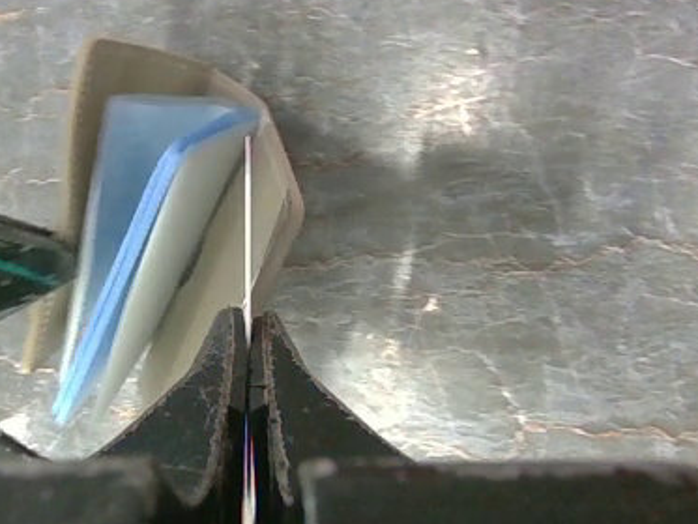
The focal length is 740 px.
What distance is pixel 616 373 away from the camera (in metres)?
0.206

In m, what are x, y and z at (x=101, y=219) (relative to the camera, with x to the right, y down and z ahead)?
(-0.065, -0.011, 0.188)

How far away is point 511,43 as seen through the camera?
20.3 centimetres

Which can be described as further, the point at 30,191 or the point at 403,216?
the point at 30,191

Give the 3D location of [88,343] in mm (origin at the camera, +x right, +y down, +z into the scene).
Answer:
(-71, 22, 193)

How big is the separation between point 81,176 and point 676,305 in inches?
6.25

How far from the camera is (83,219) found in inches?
7.63

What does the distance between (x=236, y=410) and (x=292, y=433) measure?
0.012 m

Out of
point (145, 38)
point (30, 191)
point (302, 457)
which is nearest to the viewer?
point (302, 457)

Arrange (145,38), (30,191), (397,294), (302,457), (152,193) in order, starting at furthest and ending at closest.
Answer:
(30,191)
(145,38)
(397,294)
(152,193)
(302,457)

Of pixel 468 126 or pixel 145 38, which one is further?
pixel 145 38

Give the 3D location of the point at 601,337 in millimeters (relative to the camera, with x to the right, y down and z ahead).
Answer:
(67, 20, 206)

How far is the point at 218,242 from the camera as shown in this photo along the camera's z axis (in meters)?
0.196

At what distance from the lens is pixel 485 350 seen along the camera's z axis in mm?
220

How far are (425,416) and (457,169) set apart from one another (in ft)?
0.249

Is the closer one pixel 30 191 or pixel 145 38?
pixel 145 38

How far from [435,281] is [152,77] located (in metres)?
0.101

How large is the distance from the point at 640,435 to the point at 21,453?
25.1 cm

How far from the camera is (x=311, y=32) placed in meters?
0.226

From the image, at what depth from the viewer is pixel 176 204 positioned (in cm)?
18.0

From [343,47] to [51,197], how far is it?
0.138 metres

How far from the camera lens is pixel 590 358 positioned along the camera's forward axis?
0.682ft

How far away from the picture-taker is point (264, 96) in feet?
0.777
